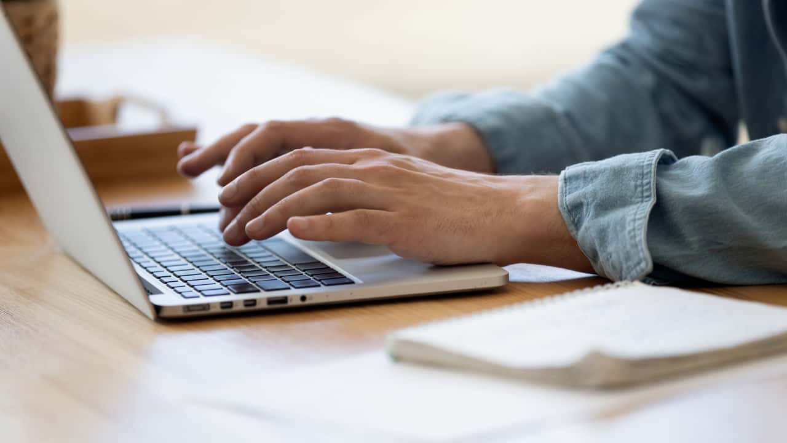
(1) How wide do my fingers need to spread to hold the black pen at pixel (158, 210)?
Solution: Looks like 0.8 centimetres.
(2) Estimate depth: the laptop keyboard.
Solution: Approximately 91.6 centimetres.
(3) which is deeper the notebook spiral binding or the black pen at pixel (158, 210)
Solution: The farther one is the black pen.
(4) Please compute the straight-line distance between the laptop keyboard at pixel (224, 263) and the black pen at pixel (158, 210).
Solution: Roughly 19.5 centimetres in a straight line.
